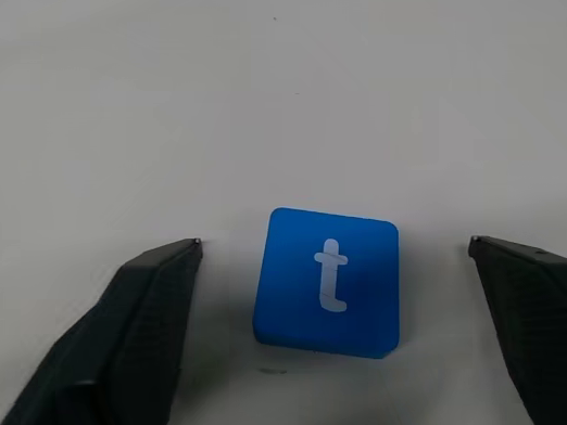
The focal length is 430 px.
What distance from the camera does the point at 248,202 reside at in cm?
11.4

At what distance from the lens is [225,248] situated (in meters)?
0.11

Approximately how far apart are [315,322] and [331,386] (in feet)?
0.05

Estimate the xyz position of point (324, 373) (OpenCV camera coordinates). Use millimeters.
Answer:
(9, 36, 95)

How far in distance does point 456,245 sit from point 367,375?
0.133 ft

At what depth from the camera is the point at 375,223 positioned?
0.330ft

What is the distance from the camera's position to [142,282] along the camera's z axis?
2.86 inches

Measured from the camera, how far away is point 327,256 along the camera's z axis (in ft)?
0.32

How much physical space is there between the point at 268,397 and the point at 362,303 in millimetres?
28

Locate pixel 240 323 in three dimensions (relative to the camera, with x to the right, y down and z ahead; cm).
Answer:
(-1.0, 2.6, 9.9)

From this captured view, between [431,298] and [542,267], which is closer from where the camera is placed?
[542,267]

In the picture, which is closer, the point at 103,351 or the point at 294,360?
the point at 103,351

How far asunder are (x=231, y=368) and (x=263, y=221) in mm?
37

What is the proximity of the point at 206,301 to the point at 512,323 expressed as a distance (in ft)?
0.22

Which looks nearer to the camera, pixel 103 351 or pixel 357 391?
pixel 103 351

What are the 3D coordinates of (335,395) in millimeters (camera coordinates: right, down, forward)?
(11, 40, 93)

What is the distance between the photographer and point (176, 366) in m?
0.08

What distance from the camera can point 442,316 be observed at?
0.332 ft

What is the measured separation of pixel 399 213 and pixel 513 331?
1.61 inches

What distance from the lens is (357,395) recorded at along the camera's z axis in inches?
3.65

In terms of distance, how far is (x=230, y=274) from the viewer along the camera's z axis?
10.5 cm
